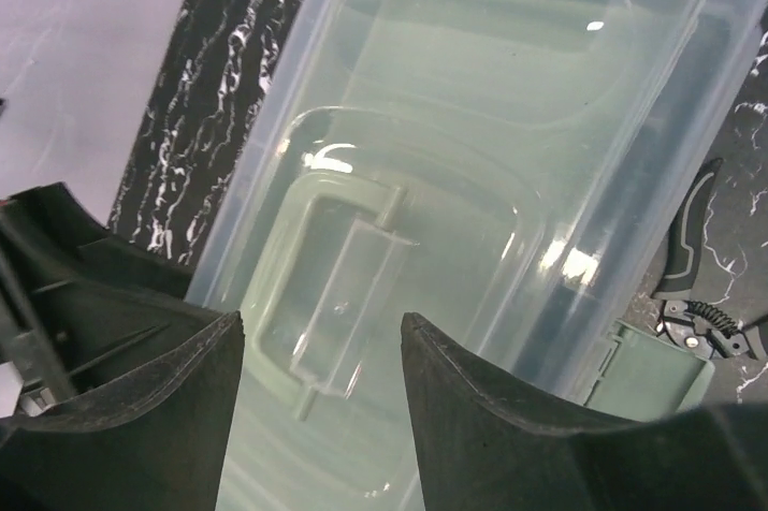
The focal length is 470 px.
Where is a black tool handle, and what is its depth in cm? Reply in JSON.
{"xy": [687, 228], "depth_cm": 32.9}
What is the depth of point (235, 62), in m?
0.54
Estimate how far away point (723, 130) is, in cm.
32.3
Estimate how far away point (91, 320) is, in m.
0.20
